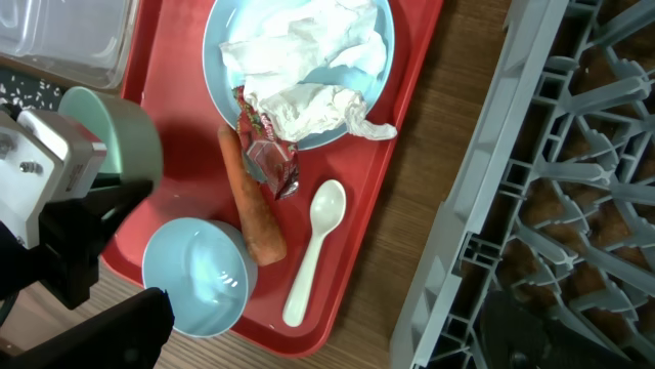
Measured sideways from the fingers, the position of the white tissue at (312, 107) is 1 cm to the left.
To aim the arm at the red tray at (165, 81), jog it 18 cm to the left and 2 cm up.
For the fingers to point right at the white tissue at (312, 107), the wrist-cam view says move up.
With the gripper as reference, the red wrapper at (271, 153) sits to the left.
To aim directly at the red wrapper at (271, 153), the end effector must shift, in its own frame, down.
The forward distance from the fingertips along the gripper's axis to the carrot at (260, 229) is 19 cm.
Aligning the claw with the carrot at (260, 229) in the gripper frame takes 6 cm to the left and 10 cm down.
